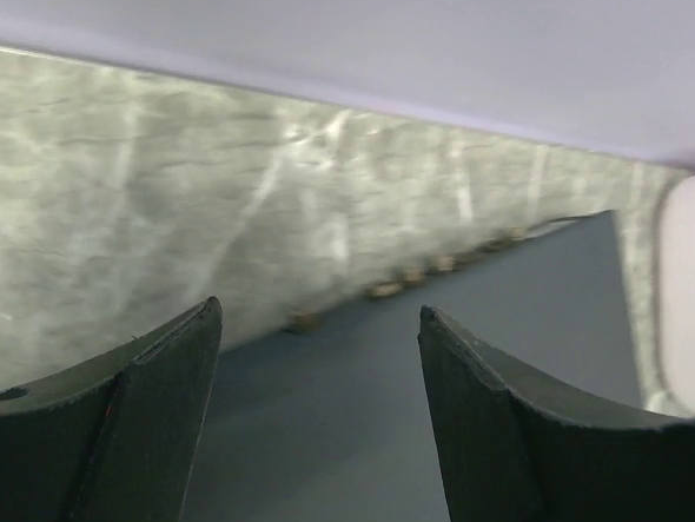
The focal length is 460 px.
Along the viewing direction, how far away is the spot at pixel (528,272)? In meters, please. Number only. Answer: 0.264
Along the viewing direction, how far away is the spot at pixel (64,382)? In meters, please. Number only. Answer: 0.082
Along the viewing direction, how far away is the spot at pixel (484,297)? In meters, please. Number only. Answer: 0.243
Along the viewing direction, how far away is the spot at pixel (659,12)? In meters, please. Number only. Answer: 0.186
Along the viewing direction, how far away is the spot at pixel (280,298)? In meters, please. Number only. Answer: 0.227
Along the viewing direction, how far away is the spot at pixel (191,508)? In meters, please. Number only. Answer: 0.158
